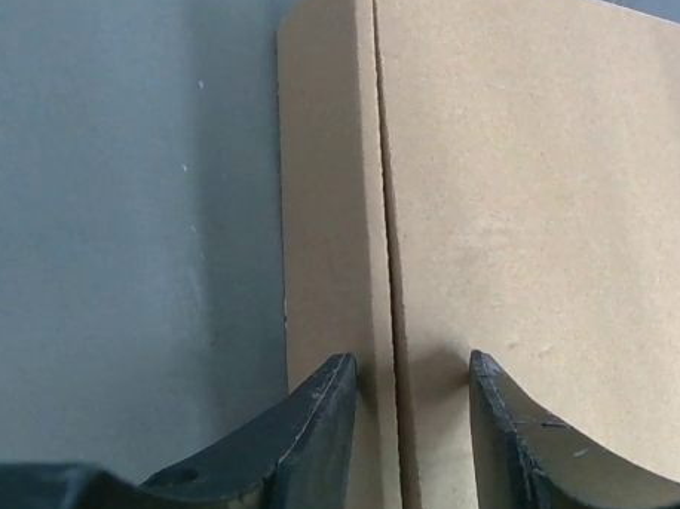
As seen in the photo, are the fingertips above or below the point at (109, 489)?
above
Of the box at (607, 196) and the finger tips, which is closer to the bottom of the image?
the finger tips
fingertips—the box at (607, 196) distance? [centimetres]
8.7
